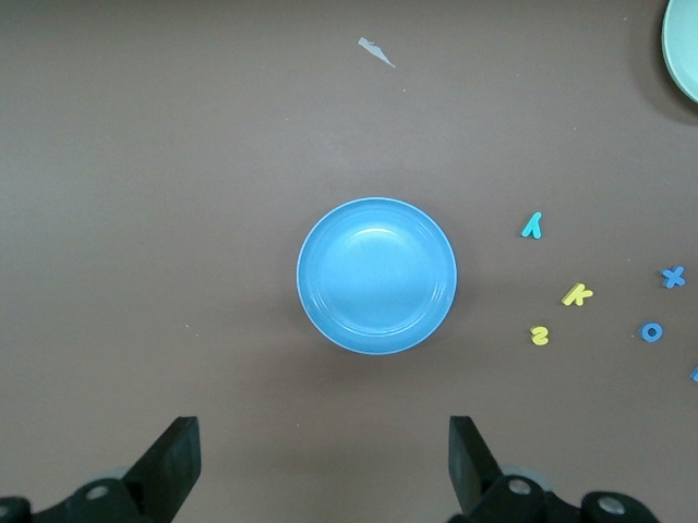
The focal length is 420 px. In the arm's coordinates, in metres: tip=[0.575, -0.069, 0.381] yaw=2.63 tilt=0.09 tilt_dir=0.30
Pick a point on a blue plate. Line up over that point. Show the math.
Blue plate: pixel (376, 262)
Where the gripper would land: (363, 268)
Offset right in the picture ≈ 0.017 m
Offset up in the picture ≈ 0.008 m
Picture right, in the arm's axes = (cos(yaw), sin(yaw)) = (cos(2.63), sin(2.63)) = (-0.872, 0.490)
Picture up, in the arm's axes = (-sin(yaw), cos(yaw)) = (-0.490, -0.872)
Move = offset right × picture right + offset up × picture up = 0.017 × (-0.872, 0.490) + 0.008 × (-0.490, -0.872) = (-0.019, 0.001) m
New position = tip + move = (0.575, -0.069) + (-0.019, 0.001) = (0.556, -0.068) m
Distance to move = √((-0.019)² + 0.001²) = 0.019 m
Lined up before the move (within 0.02 m)? 0.019 < 0.02, so yes
